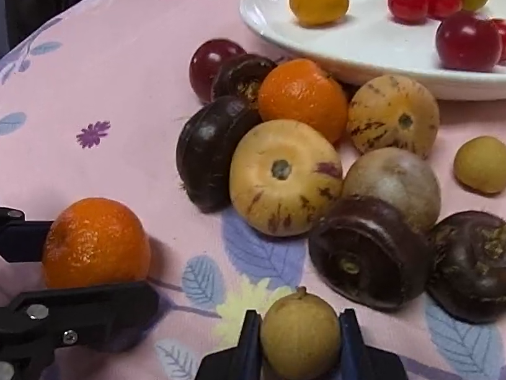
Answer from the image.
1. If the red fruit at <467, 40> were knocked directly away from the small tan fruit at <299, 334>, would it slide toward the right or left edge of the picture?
right
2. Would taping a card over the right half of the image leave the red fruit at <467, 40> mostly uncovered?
no
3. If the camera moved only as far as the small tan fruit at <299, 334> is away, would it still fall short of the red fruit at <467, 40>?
yes
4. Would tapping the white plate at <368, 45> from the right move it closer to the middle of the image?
yes
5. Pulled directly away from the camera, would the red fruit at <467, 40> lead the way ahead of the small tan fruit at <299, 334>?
yes
